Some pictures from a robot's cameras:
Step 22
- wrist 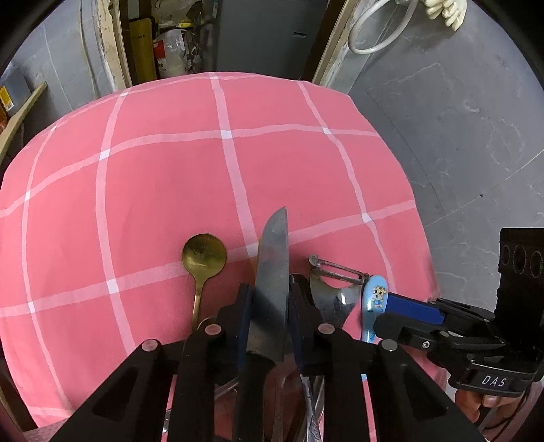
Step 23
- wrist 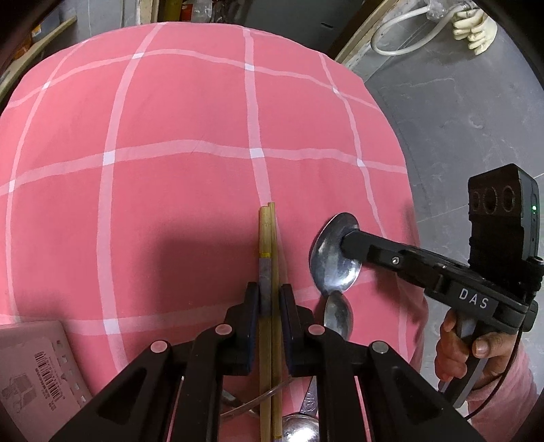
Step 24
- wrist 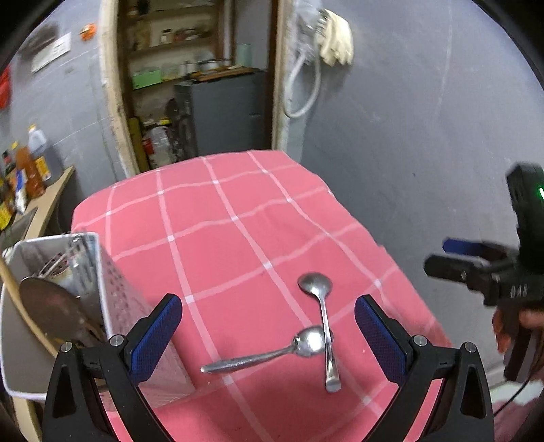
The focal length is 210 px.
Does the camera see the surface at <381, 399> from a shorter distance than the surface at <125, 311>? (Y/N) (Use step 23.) Y
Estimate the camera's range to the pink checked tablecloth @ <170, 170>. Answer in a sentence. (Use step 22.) Looking through the camera, the pink checked tablecloth @ <170, 170> is about 5.5 in away.
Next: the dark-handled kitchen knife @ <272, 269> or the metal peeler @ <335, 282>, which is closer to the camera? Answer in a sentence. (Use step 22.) Between the dark-handled kitchen knife @ <272, 269> and the metal peeler @ <335, 282>, the one that comes first in depth is the dark-handled kitchen knife.
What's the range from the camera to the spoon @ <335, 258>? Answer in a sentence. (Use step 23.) The spoon @ <335, 258> has a depth from the camera of 5.2 in.
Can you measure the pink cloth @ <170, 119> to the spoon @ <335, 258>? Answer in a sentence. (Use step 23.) A string stretched from the pink cloth @ <170, 119> to the spoon @ <335, 258> would measure 5.7 in.
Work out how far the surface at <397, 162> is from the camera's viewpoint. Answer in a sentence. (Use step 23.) By my estimate, the surface at <397, 162> is 7.8 in from the camera.
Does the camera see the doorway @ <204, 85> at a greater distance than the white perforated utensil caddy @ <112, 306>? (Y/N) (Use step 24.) Y
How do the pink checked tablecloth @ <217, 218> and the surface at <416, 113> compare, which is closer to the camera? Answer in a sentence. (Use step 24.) Of the pink checked tablecloth @ <217, 218> and the surface at <416, 113>, the camera is closer to the pink checked tablecloth @ <217, 218>.
